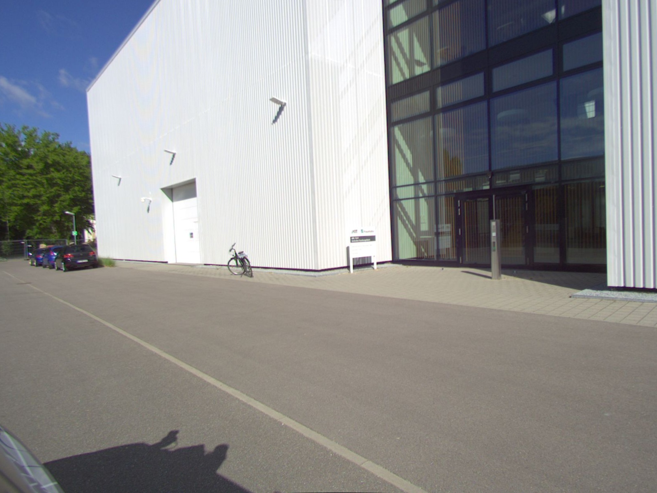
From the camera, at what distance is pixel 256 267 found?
1700cm

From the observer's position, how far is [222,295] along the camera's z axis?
417 inches

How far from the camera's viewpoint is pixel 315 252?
45.4ft

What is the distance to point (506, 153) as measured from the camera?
41.3ft

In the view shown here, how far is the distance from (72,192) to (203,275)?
40856mm

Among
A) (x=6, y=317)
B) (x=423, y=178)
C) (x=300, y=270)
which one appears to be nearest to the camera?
(x=6, y=317)

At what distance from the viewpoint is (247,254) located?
14159 mm

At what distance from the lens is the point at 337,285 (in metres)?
10.8

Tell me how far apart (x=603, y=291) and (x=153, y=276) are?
15.9m

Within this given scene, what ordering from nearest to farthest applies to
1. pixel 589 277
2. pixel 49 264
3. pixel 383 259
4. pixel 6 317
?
1. pixel 6 317
2. pixel 589 277
3. pixel 383 259
4. pixel 49 264

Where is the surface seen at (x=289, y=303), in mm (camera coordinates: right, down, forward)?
(-819, 1175, 8704)

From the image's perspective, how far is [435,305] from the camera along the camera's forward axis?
24.4 feet

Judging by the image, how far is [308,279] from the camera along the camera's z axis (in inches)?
492

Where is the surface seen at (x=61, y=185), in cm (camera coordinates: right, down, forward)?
(-2991, -666, 4691)

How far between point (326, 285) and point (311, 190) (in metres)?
4.10

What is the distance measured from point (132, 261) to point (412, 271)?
22687 millimetres

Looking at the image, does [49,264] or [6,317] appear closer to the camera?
[6,317]

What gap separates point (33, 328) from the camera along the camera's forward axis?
764cm

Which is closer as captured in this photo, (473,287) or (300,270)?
(473,287)

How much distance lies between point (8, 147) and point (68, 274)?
3664cm

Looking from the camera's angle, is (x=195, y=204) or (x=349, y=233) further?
(x=195, y=204)

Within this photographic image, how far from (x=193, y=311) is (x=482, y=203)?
942 cm

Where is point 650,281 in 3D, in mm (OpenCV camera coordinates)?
(5613, 589, 6980)
